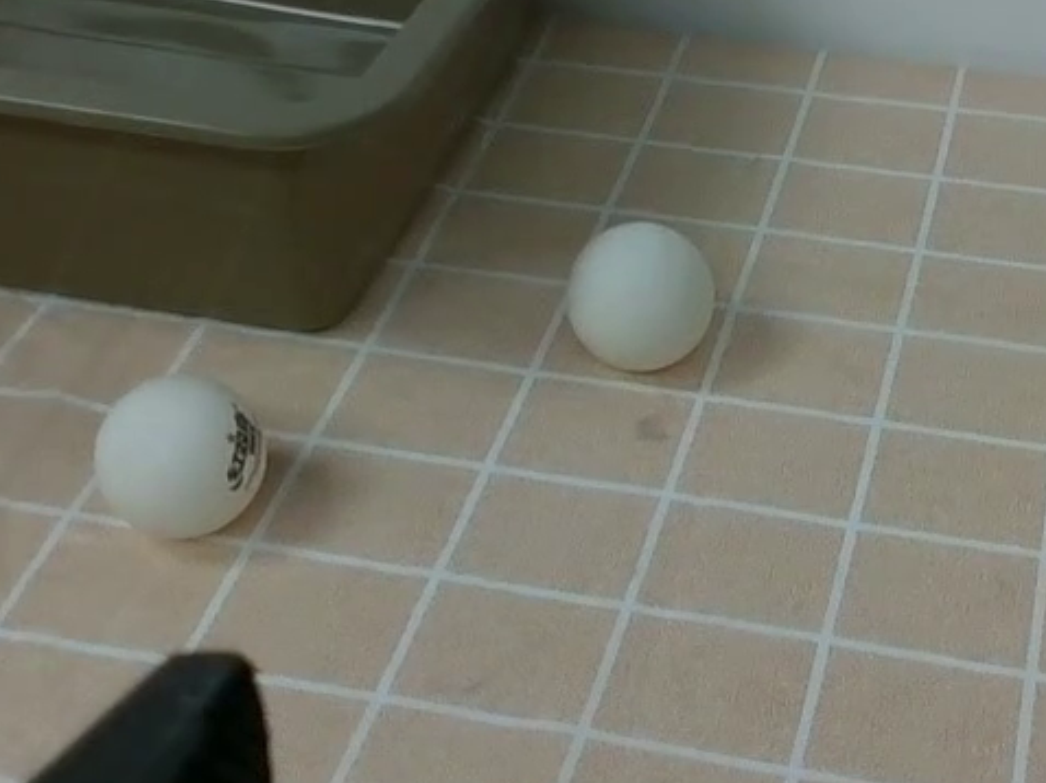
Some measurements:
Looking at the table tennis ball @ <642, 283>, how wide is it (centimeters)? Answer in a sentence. The breadth of the table tennis ball @ <642, 283> is about 3.9 cm.
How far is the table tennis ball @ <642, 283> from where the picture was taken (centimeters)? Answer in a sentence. The range from the camera to the table tennis ball @ <642, 283> is 52.0 cm.
